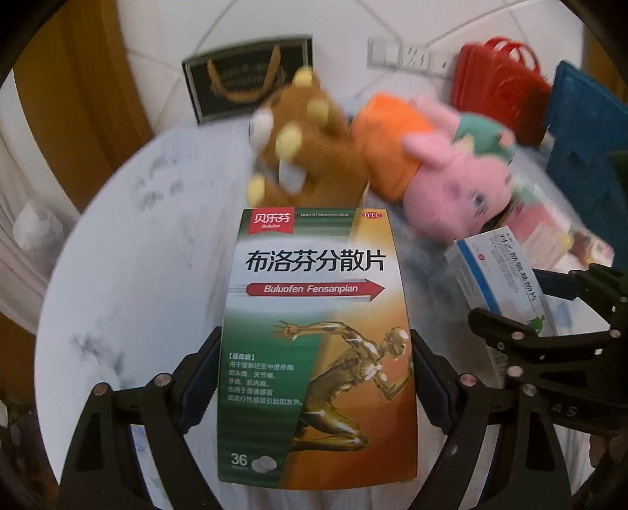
range offset the spot at column 431, row 150 behind the spot at column 313, row 331: 0.083 meters
the spot at column 500, row 345 camera depth: 0.095 meters
camera depth of the spot at column 199, row 175: 0.324 meters
distance from camera to the green-and-orange ibuprofen box at pixel column 316, row 334: 0.095 meters
the green-and-orange ibuprofen box at pixel column 316, row 334 distance from the spot at column 165, row 143: 0.558 meters
the spot at column 303, row 171 z distance from camera: 0.179 meters
the spot at column 165, row 143 range from camera: 0.423 meters
the spot at column 179, row 266 range from camera: 0.231 meters
